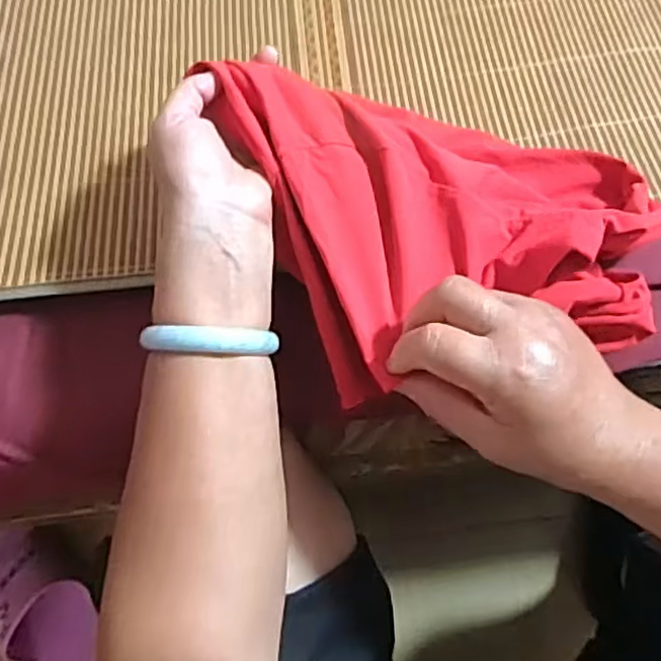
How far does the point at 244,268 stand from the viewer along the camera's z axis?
1.216ft

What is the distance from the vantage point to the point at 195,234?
0.36m

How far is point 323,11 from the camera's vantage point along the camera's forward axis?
1.692ft

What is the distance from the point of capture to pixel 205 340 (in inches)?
13.98

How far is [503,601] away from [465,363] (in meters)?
0.58

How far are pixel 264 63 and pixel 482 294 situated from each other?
21.0cm

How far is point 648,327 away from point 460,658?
54.1 centimetres

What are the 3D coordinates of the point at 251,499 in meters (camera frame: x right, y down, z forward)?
(-0.039, 0.081, 0.367)

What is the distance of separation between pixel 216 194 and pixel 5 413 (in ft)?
0.68

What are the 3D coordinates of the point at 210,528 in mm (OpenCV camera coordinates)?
(-58, 92, 360)

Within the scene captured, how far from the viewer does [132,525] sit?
0.36 m

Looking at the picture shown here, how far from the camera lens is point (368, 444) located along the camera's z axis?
0.56m

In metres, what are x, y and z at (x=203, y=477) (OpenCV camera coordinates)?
(-0.062, 0.068, 0.360)

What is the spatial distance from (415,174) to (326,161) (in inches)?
2.16

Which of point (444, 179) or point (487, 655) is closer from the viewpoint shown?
point (444, 179)

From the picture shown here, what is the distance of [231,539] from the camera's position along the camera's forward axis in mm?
362

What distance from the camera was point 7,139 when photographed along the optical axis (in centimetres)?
49.6

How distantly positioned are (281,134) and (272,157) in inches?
0.59

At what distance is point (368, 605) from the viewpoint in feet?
1.65

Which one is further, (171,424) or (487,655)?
(487,655)
